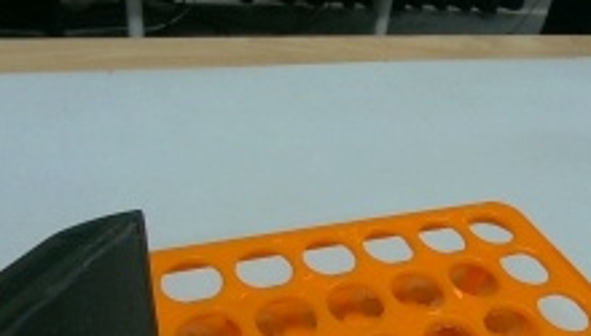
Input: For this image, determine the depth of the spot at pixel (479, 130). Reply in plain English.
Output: That's 38.6 cm.
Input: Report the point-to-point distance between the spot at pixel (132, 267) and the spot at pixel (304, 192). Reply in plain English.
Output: I'd say 22.7 cm.
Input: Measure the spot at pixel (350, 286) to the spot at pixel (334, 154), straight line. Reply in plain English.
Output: Roughly 16.2 cm in a straight line.
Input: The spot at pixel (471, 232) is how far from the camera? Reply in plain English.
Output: Maybe 21.3 cm.
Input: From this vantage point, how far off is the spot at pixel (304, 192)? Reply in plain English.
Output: 30.9 cm from the camera.
